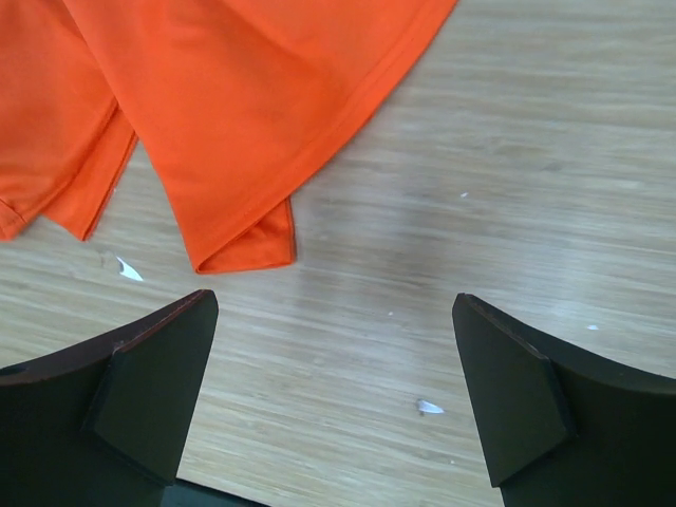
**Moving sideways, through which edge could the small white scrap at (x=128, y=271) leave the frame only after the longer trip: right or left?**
Right.

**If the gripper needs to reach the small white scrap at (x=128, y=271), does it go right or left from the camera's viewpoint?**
Left.

